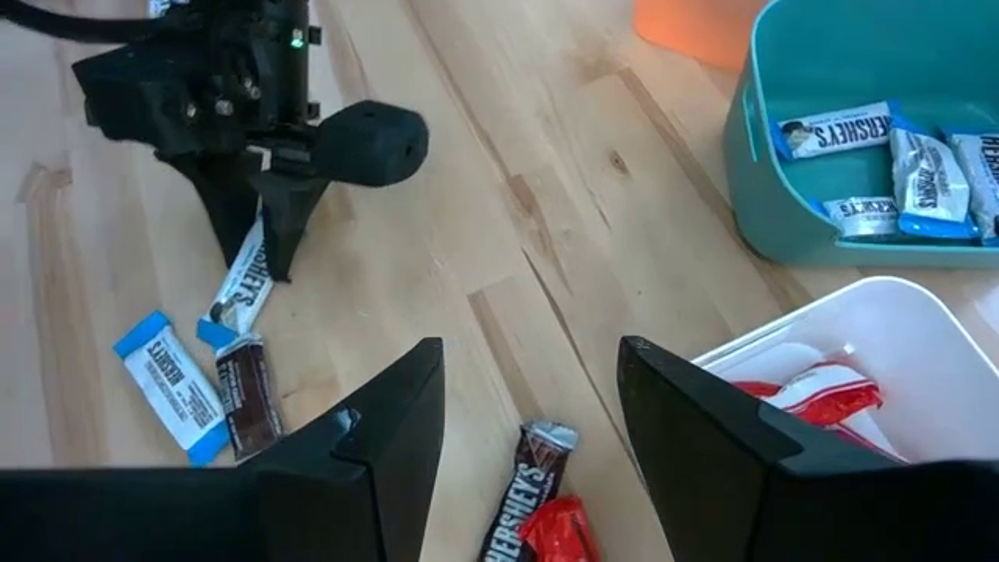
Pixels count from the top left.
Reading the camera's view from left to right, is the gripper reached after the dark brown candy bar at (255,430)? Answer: Yes
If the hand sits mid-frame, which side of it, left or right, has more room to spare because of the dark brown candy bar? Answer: Right
